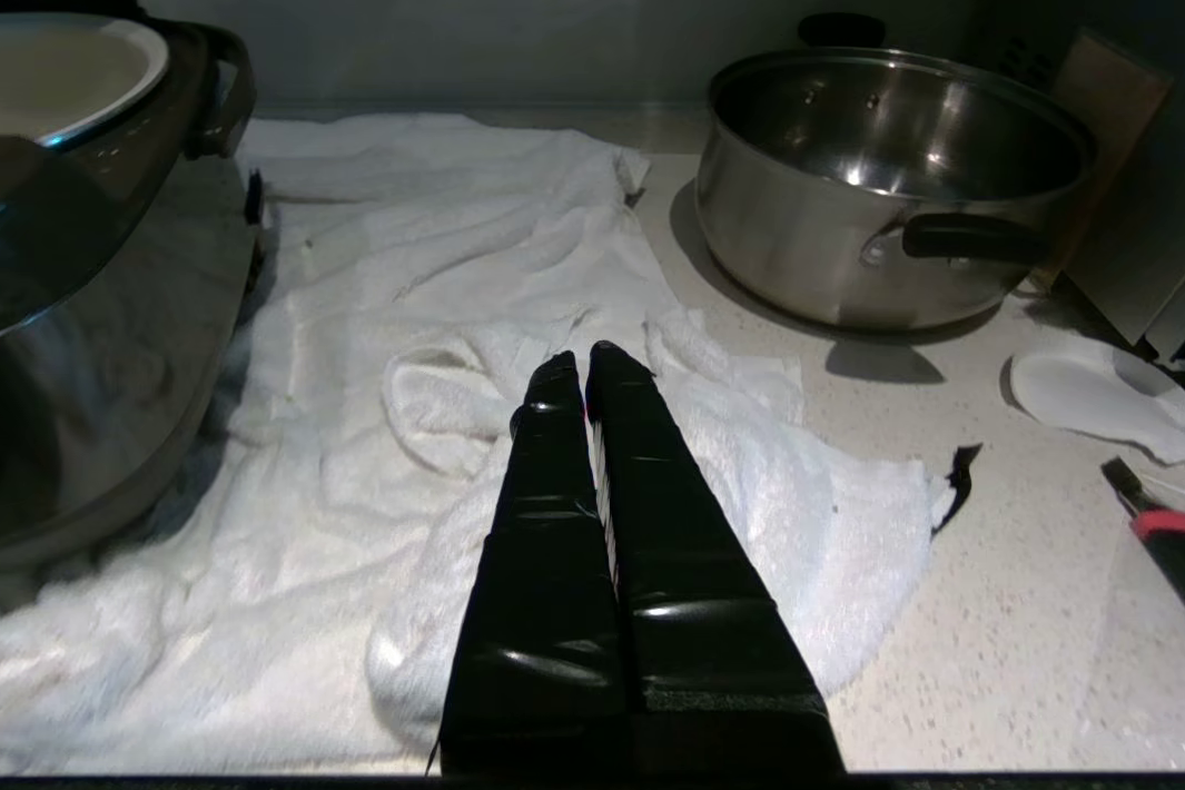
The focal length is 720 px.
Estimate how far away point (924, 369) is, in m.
0.463
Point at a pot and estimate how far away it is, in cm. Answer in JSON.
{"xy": [896, 165], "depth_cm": 57.1}
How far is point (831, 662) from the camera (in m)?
0.309
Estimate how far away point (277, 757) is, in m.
0.285
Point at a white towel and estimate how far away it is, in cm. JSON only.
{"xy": [244, 652], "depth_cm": 30.8}
